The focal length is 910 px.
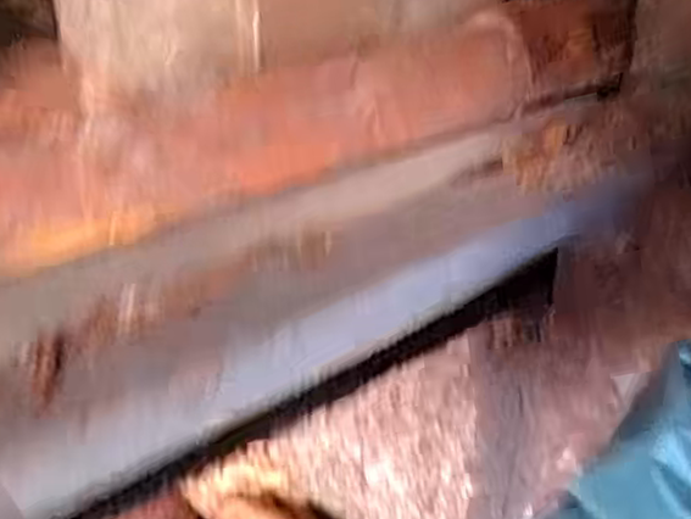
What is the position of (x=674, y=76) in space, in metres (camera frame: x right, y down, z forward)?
(0.323, -0.180, 0.879)

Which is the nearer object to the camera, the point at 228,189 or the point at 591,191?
the point at 228,189

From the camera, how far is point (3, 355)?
1.664ft

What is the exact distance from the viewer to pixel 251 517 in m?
1.535

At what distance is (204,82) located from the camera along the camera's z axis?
115.7 centimetres

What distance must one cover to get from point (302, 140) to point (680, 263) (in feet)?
1.732

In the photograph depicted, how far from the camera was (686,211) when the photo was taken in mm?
948

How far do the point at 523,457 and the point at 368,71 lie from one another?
658mm

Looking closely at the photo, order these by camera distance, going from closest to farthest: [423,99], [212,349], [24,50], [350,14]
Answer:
1. [212,349]
2. [423,99]
3. [350,14]
4. [24,50]

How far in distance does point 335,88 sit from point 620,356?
0.564 metres

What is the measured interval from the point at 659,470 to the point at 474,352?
2.790 ft

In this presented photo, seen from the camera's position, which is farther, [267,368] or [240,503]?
[240,503]

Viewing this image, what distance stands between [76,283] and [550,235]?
37.3 centimetres

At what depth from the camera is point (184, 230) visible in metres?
0.605

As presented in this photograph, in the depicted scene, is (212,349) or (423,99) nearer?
(212,349)

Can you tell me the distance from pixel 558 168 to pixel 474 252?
0.147m

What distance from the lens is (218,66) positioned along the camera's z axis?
115.1cm

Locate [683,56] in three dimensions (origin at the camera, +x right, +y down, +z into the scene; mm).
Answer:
(329, -198, 872)

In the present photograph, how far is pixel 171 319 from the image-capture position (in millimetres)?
541

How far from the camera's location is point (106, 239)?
0.584 meters

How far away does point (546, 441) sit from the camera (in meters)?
1.165

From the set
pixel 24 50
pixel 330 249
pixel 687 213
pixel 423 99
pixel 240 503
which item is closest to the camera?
pixel 330 249

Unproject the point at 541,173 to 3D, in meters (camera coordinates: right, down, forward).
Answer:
(0.166, -0.073, 0.761)
